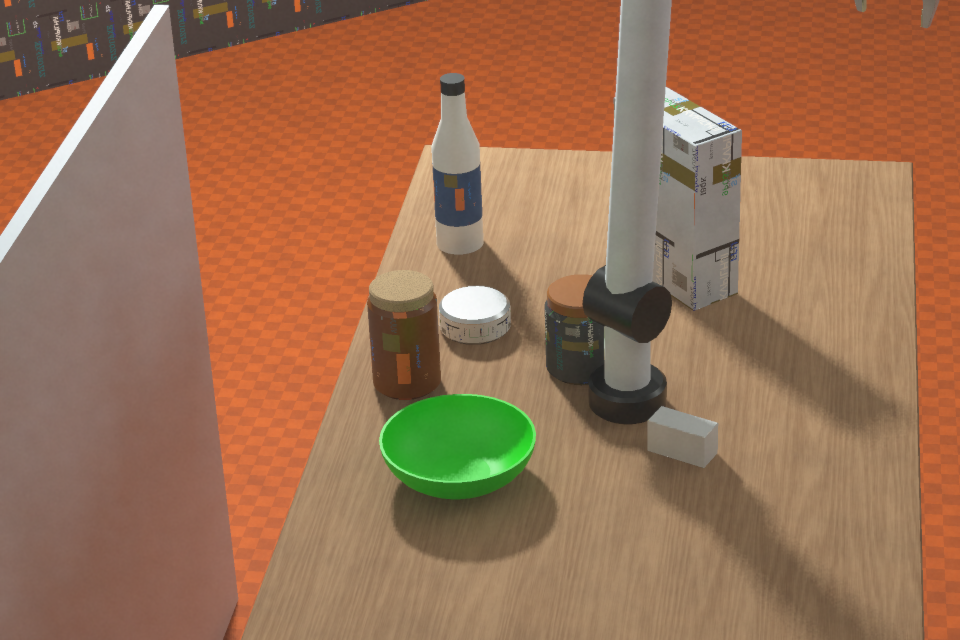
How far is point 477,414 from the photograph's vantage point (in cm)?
250.6

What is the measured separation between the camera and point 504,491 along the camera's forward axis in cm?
243.2

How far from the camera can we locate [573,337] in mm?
2564

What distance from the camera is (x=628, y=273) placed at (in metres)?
2.451

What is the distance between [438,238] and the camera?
9.444ft

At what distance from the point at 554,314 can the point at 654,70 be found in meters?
0.350

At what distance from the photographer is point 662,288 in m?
2.470

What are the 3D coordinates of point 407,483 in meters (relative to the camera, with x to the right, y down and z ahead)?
(-0.076, 0.172, 2.394)

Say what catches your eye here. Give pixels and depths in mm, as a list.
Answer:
- box (682, 436): 2448 mm
- jar (571, 332): 2561 mm

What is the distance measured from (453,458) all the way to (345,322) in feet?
6.169

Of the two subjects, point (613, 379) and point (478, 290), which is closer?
point (613, 379)

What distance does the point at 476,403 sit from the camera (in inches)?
98.57

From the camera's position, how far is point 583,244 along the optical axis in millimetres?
2882

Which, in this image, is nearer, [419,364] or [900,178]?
[419,364]

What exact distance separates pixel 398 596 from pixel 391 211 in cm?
248.2

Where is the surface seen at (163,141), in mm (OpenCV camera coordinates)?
(-432, -244, 3100)

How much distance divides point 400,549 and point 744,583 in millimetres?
356

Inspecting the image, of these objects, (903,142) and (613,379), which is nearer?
(613,379)
